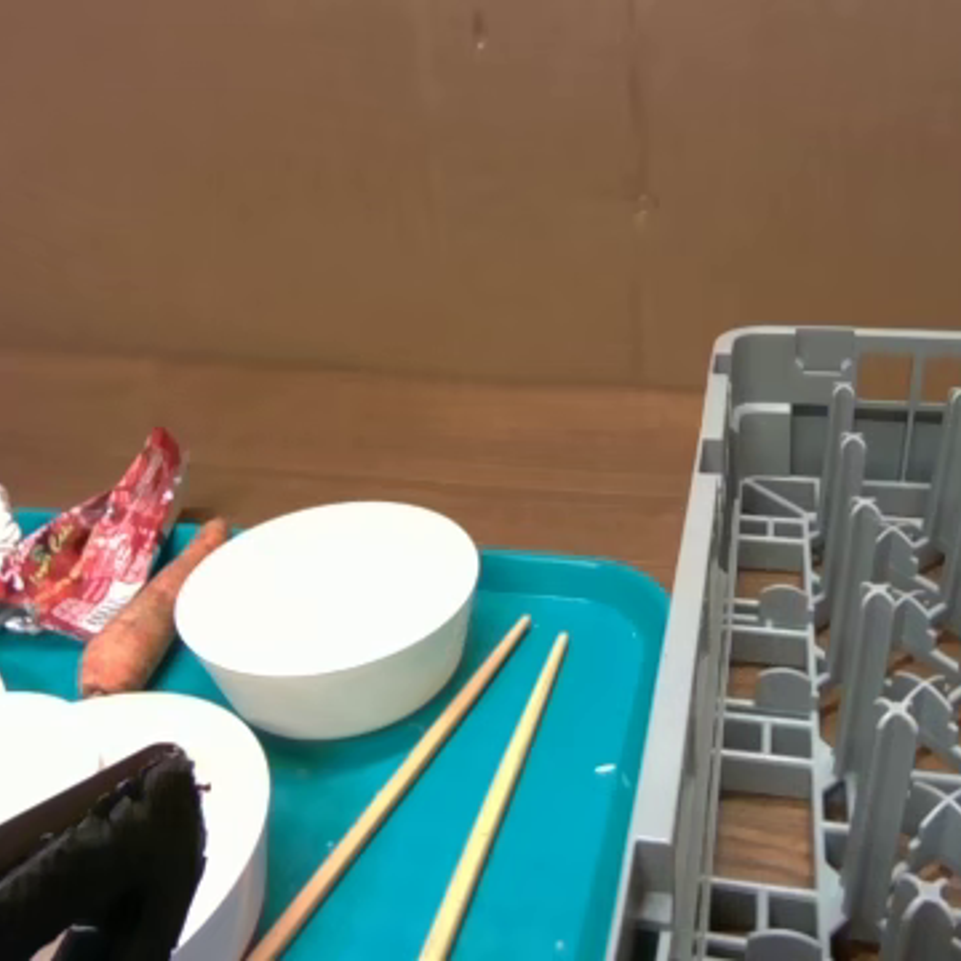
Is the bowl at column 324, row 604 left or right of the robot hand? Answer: That's left.
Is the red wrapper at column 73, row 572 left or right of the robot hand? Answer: That's left.
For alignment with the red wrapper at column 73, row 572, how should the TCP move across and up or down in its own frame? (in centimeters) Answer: It's 26 centimeters left and 14 centimeters down.
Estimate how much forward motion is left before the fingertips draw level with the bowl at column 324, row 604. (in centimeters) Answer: 25 centimeters.
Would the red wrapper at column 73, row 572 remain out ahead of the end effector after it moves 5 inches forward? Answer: Yes
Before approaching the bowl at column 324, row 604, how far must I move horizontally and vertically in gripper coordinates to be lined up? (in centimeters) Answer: It's 13 centimeters left and 14 centimeters down.
